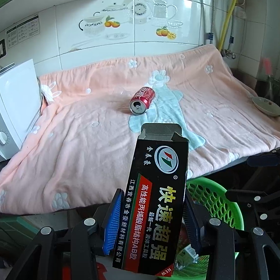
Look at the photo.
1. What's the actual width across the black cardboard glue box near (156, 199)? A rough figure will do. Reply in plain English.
4cm, roughly.
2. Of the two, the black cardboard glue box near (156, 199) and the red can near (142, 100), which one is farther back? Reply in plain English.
The red can is farther.
